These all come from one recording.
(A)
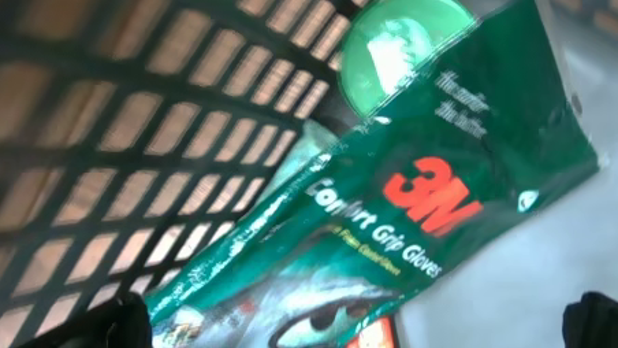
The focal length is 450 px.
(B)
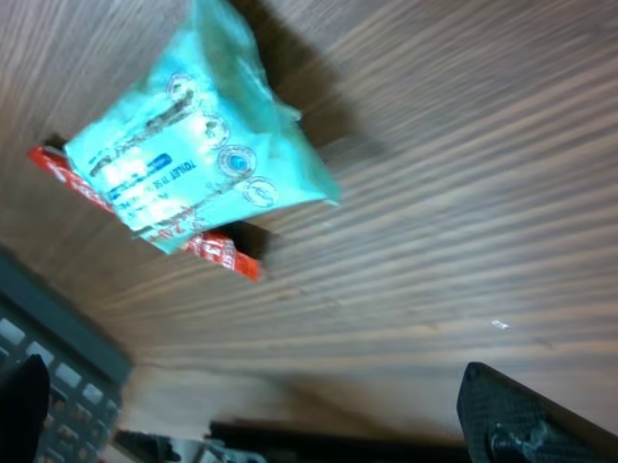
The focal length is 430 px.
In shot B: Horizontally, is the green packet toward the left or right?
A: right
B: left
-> B
